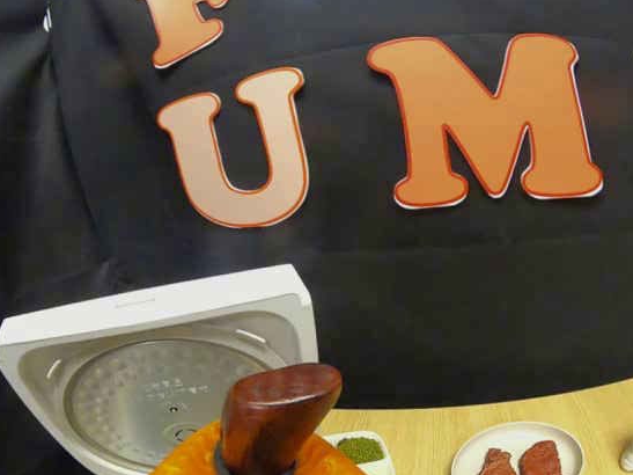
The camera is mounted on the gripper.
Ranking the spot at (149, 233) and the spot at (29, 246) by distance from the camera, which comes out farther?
The spot at (149, 233) sits farther back.
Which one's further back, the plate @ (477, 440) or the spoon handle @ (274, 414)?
The plate sits farther back.
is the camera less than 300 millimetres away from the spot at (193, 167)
Nope.
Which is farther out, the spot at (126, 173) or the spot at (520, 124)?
Farther: the spot at (126, 173)
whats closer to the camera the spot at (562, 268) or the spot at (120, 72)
The spot at (562, 268) is closer.
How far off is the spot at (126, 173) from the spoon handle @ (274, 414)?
About 719 millimetres.
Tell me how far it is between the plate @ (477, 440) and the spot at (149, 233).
735 millimetres
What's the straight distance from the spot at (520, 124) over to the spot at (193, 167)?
Looks like 548 millimetres.
